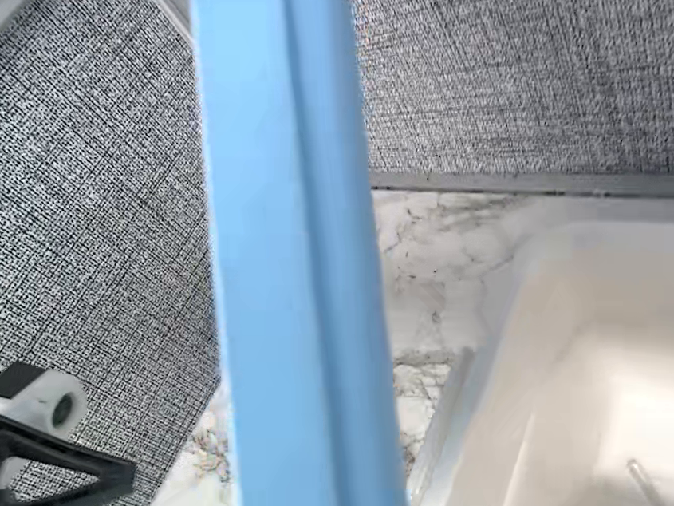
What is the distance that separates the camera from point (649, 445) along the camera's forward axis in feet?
1.161

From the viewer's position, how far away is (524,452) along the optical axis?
0.286 meters

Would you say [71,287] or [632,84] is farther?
[71,287]

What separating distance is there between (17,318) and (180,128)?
0.268m

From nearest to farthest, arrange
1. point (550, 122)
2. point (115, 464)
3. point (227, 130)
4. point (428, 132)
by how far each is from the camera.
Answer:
point (227, 130), point (115, 464), point (550, 122), point (428, 132)

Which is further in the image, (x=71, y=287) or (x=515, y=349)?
(x=71, y=287)

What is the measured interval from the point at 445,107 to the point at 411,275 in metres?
0.178

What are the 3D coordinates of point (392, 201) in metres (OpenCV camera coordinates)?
(0.071, -0.058, 0.666)

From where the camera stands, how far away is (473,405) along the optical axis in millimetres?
258

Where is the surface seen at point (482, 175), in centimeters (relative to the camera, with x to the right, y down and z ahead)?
(17.1, -8.3, 62.0)

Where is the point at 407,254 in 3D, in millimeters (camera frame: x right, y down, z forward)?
(80, 3, 598)

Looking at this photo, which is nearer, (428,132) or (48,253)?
(48,253)

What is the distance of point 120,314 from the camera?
64.0cm

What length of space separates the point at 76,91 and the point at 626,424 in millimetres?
597

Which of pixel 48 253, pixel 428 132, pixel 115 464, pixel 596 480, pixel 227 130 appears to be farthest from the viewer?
pixel 428 132

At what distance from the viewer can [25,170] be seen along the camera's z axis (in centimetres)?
56.3

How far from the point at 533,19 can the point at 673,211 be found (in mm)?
195

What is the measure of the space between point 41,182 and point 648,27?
0.576 m

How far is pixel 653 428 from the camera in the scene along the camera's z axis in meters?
0.359

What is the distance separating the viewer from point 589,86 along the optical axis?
0.476 meters

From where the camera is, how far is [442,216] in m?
0.600

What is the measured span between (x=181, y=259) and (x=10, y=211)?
0.621ft

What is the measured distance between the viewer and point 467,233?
1.851 feet
